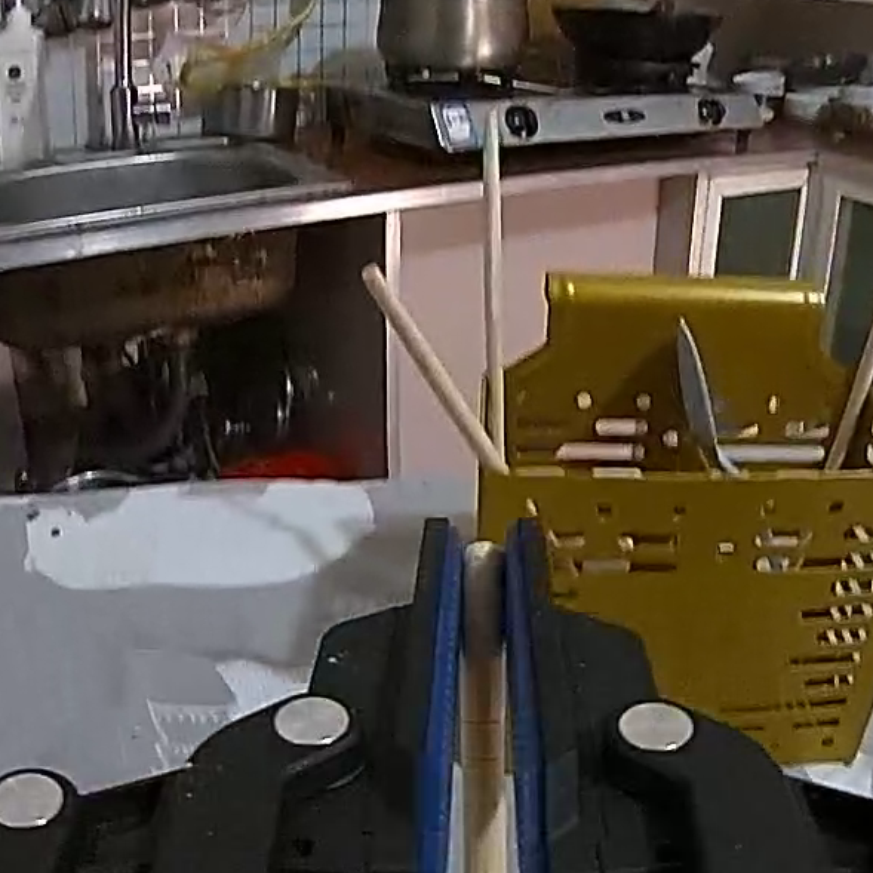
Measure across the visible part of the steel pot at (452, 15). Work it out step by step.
Real size ≈ 23.5 cm
Edges: (377, 17), (528, 17)
Size in the image = 528 − 377 = 151 px
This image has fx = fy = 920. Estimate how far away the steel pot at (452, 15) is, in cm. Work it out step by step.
Depth = focal length × real size / size in the image = 920 × 23.5 / 151 = 143.2 cm
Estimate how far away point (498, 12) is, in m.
1.354
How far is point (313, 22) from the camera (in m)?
1.550
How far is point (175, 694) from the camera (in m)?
0.328
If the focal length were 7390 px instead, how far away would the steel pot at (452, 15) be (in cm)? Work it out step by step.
Depth = focal length × real size / size in the image = 7390 × 23.5 / 151 = 1150.1 cm
